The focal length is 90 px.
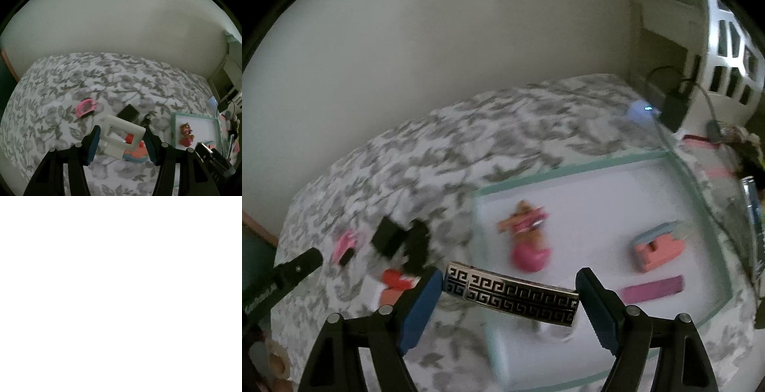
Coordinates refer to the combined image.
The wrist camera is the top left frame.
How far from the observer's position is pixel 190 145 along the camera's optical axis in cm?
19.7

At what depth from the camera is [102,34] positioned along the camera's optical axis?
37.6 centimetres

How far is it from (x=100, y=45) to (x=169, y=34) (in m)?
0.37

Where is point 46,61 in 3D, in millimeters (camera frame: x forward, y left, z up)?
(419, 491, 278)

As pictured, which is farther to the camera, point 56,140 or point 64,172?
point 56,140

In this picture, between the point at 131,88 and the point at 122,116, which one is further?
the point at 131,88

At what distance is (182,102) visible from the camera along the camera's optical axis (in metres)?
0.31

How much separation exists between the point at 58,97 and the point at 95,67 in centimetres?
20.3

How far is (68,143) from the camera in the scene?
8.59 inches

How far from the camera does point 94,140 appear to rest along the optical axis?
0.279 ft

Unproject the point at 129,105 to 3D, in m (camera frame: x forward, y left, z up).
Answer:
(0.260, -0.024, -0.005)

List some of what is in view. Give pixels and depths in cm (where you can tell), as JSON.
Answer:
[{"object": "pink ring-shaped toy", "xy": [85, 107]}, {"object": "black box", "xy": [128, 113], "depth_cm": 25.0}]

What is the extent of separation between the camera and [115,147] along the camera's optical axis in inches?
4.26

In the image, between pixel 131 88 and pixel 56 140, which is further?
pixel 131 88

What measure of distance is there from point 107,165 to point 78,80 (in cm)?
31.8

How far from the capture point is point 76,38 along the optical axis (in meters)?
0.39

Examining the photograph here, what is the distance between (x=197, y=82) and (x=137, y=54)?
1.279 ft

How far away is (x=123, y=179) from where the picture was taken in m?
0.18
